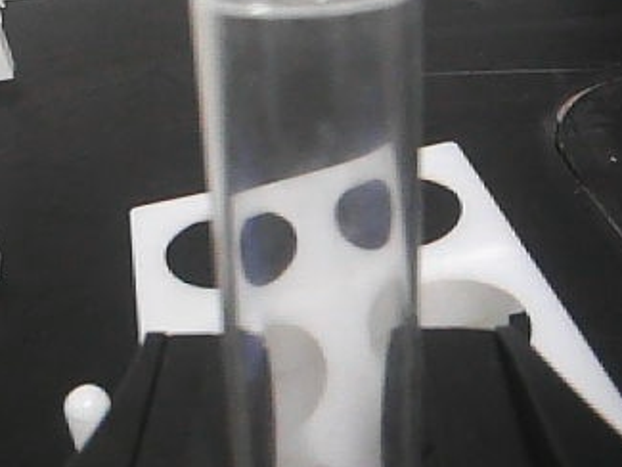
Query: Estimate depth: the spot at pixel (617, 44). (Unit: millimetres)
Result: approximately 410 millimetres
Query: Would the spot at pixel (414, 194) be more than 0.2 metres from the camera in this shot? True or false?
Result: false
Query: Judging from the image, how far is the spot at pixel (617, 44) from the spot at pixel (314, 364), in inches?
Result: approximately 14.1 inches
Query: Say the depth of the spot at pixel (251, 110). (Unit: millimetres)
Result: approximately 83 millimetres
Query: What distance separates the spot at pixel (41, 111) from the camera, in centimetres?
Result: approximately 41.0 centimetres
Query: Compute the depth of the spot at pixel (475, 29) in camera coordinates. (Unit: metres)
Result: approximately 0.433 metres
